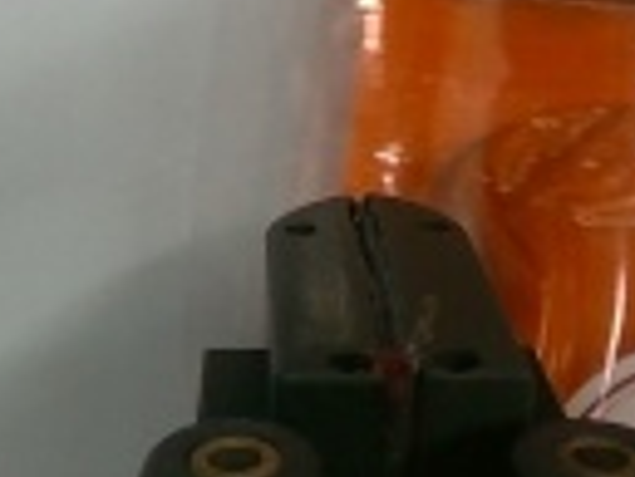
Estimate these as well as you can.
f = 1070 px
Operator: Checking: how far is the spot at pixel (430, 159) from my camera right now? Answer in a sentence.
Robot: Its depth is about 0.114m.
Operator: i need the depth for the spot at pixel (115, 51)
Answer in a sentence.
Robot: It's about 0.126m away.
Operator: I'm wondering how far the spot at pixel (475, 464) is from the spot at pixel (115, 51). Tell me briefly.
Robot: About 0.071m.
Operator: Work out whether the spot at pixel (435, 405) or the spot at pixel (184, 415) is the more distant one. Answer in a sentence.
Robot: The spot at pixel (184, 415) is further away.
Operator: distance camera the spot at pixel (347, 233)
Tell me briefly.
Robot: Maybe 0.097m.
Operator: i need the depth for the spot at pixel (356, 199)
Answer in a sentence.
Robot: It's roughly 0.106m from the lens.
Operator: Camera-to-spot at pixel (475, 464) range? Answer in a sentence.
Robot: It's 0.078m away.
